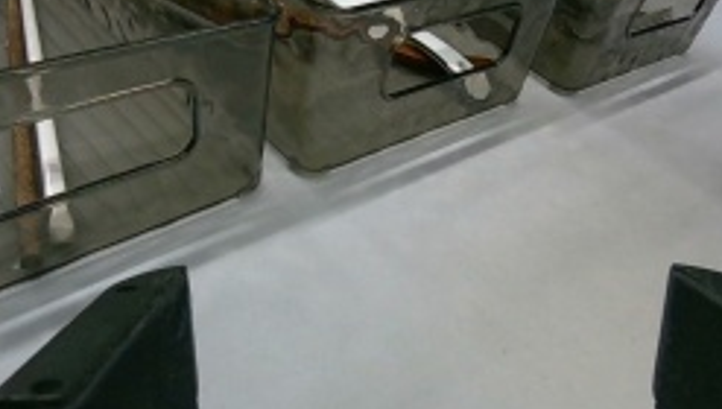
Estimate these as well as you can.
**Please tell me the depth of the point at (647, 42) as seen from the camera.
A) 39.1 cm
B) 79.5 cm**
A) 39.1 cm

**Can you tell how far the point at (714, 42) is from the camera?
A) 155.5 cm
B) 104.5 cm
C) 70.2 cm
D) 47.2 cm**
D) 47.2 cm

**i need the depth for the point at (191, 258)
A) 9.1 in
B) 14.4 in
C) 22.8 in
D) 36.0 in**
A) 9.1 in

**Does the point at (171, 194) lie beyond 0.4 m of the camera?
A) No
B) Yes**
A) No

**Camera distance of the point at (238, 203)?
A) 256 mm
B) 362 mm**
A) 256 mm

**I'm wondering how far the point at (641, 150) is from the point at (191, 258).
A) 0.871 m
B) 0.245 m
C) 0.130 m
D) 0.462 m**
B) 0.245 m

